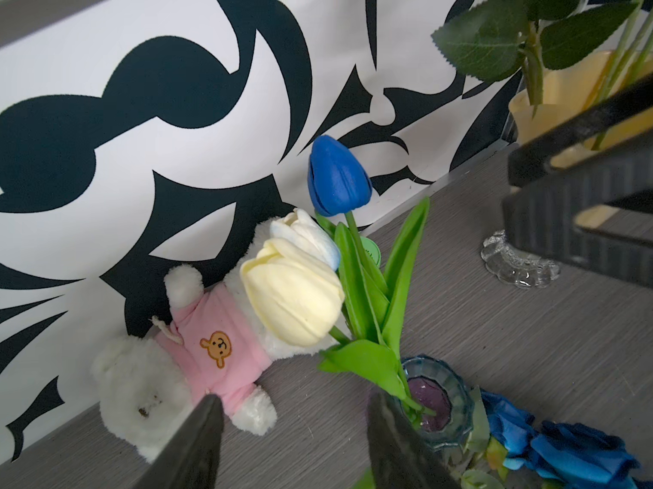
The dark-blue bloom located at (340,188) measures 2.9 cm across.
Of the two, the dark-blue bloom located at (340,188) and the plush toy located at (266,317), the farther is the dark-blue bloom.
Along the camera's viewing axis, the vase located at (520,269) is 39.3 cm out.
